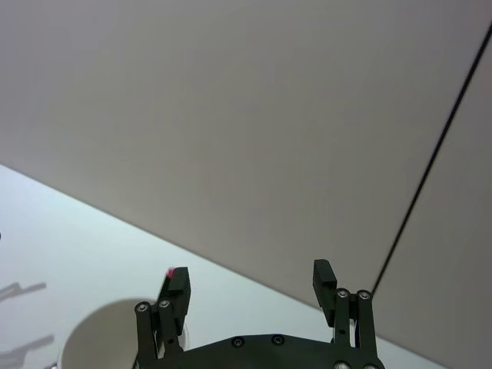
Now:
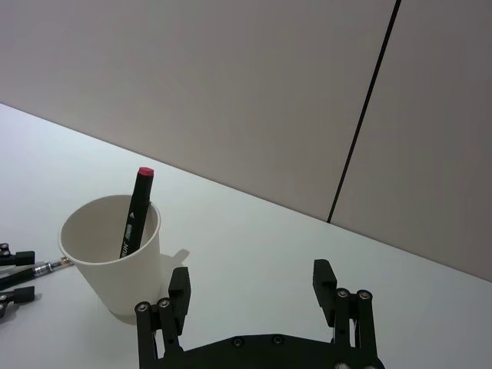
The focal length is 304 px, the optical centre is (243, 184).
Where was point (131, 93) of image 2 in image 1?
[148, 168]
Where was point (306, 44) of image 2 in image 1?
[354, 142]
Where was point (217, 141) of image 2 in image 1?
[238, 228]
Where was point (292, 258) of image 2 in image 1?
out of view
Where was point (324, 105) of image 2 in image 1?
[368, 204]
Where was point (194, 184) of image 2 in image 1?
[206, 271]
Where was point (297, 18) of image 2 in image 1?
[347, 117]
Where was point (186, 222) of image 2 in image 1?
[198, 321]
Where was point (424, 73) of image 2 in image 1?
[487, 183]
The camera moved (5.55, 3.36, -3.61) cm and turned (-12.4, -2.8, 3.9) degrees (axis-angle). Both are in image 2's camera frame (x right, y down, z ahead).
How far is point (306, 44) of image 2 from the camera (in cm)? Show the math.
Match in image 1: (354, 142)
Lens distortion: small
Without the rotation = (354, 142) rotated by (12.4, 2.8, -3.9) degrees = (373, 61)
Shift in x = 373 - 306 = 67 px
Pixels from centre = 373 - 243 = 130 px
Depth = (focal length * move right - pixels from centre * move ahead) / shift = (304 * 5.55 - 130 * (-3.61)) / 67 = (1687.2 - (-469.3)) / 67 = 2156.5 / 67 = 32.2 cm
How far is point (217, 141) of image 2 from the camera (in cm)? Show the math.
Match in image 1: (238, 228)
Lens distortion: small
Without the rotation = (238, 228) rotated by (12.4, 2.8, -3.9) degrees = (254, 162)
Shift in x = 254 - 217 = 37 px
Pixels from centre = 254 - 243 = 11 px
Depth = (focal length * move right - pixels from centre * move ahead) / shift = (304 * 5.55 - 11 * (-3.61)) / 37 = (1687.2 - (-39.71)) / 37 = 1726.91 / 37 = 46.7 cm
